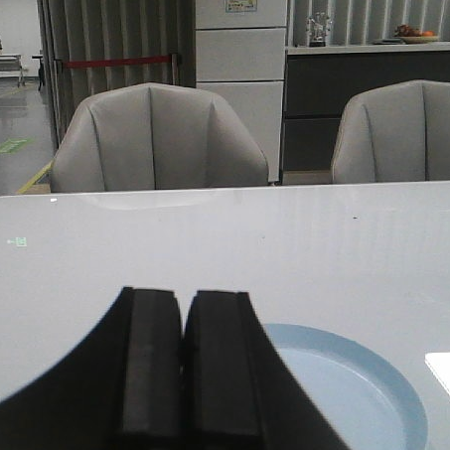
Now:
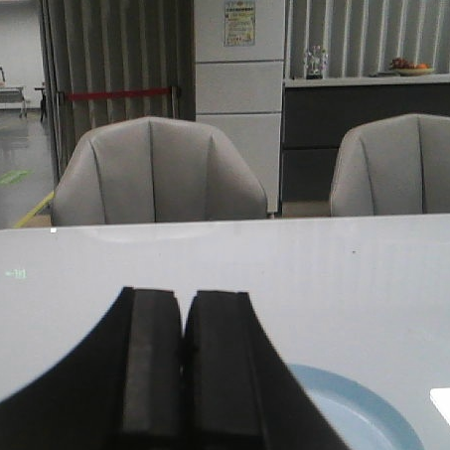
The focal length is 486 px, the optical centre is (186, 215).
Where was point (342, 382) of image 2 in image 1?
[341, 343]
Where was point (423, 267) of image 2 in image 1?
[424, 233]
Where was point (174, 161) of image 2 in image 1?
[174, 128]
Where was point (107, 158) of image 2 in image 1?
[107, 125]
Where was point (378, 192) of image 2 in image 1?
[381, 159]
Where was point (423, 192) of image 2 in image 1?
[427, 159]
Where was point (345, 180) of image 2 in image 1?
[347, 147]
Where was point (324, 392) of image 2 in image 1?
[322, 352]
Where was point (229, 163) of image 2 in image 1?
[230, 130]
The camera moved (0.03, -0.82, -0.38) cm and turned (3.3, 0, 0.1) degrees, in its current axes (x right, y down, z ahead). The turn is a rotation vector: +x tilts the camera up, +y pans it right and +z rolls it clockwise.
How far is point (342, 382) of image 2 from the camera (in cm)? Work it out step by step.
Same point in image 1: (341, 343)
Lens distortion: small
Without the rotation = (341, 343) rotated by (-3.3, 0, -0.1) degrees = (344, 373)
Parallax in y = 373 - 382 = -9 px, too small to triangulate
Depth by eye: about 42.0 cm
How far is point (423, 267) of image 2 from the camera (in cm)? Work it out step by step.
Same point in image 1: (424, 233)
Lens distortion: small
Without the rotation = (424, 233) rotated by (-3.3, 0, -0.1) degrees = (425, 261)
Parallax in y = 261 - 267 = -6 px, too small to triangulate
Depth by eye: about 68.7 cm
